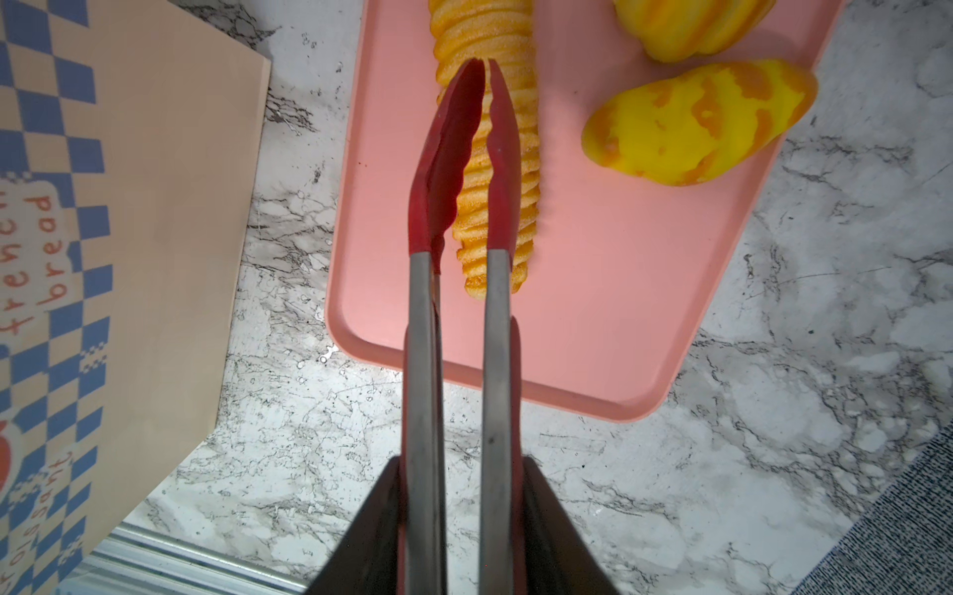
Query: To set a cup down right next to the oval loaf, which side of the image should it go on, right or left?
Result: right
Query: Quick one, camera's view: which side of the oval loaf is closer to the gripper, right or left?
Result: left
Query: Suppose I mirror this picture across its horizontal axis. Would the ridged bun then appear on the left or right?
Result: right
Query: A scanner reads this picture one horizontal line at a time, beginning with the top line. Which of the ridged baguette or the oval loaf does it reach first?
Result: the ridged baguette
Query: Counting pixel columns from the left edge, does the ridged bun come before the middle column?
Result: no
